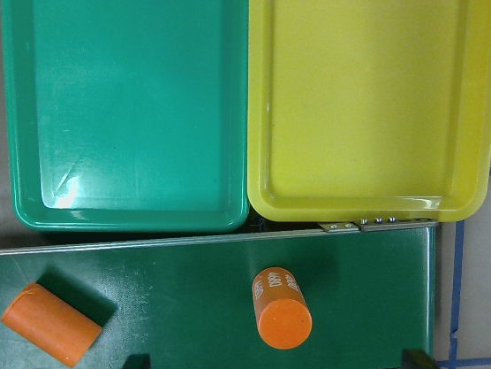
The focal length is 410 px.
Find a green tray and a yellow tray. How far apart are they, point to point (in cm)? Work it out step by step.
Green tray: pixel (126, 92), depth ≈ 44.5 cm
Yellow tray: pixel (373, 93), depth ≈ 45.6 cm
Difference in the image plane ≈ 27.1 cm
Depth difference = 45.6 − 44.5 = 1.1 cm
Distance = √(difference in the image plane² + depth difference²) = √(27.1² + 1.1²) = 27.1 cm
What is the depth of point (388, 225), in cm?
41.1
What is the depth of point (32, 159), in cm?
44.4
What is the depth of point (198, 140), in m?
0.456
